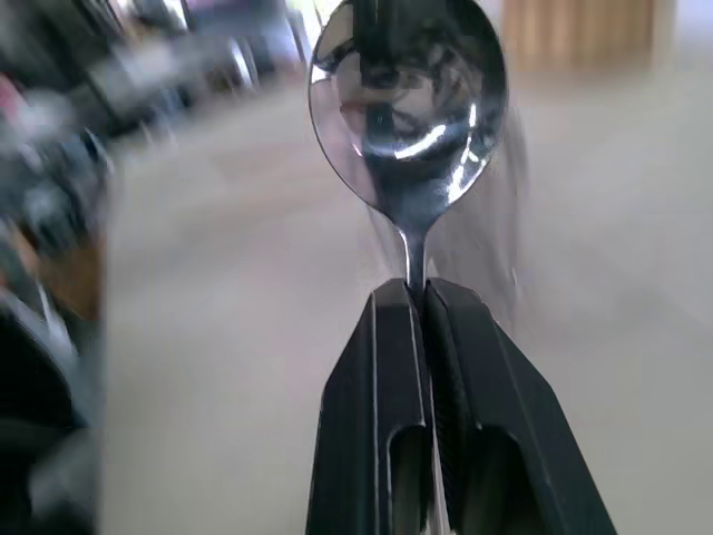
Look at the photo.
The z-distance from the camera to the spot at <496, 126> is 0.103 m.
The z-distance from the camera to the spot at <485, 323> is 0.074 m.
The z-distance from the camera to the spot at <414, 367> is 0.065 m.
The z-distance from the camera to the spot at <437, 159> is 0.105 m.
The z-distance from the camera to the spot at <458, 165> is 0.104 m.
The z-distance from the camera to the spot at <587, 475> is 0.057 m.
